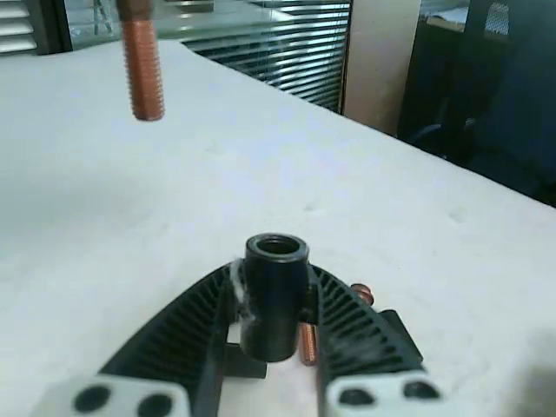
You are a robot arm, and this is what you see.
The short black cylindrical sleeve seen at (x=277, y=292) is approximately 1.8 centimeters in width.
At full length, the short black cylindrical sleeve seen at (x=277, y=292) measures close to 4.1 centimeters.
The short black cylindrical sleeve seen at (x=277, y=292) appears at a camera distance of 11.7 centimeters.
